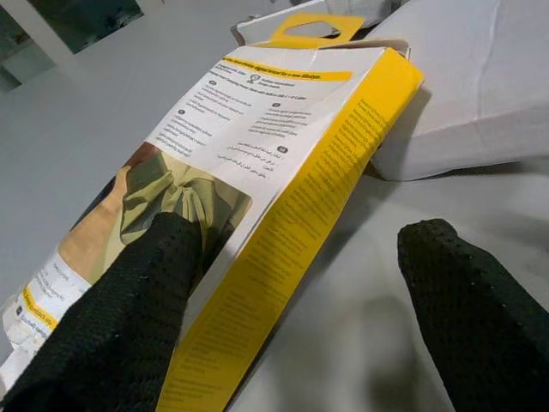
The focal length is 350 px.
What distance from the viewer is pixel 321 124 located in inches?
4.52

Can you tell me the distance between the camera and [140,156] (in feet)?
0.457

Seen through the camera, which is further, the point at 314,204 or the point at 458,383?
the point at 314,204

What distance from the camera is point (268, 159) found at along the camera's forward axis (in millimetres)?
118

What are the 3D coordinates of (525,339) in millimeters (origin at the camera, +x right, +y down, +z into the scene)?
(41, 23, 58)

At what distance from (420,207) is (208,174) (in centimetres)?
8.0

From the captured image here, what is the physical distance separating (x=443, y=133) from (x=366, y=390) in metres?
0.087

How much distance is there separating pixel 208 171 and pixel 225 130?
0.019m

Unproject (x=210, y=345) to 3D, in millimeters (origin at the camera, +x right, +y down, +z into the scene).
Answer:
(-19, 42, 102)

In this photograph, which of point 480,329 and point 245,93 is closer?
point 480,329

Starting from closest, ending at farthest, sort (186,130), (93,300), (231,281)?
(93,300) → (231,281) → (186,130)

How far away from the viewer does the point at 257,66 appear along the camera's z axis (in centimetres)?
15.5

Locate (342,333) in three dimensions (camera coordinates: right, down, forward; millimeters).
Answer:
(22, 43, 115)

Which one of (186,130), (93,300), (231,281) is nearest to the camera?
(93,300)

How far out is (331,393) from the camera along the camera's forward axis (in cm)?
10.5

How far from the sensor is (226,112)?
14.0cm

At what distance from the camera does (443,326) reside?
0.078 meters

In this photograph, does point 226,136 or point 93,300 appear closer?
point 93,300

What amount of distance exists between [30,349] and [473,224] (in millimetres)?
160

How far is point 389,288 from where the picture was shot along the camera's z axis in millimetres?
118

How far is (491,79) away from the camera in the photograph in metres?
0.109

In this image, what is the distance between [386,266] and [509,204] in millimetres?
46

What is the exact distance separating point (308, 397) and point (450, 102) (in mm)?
107
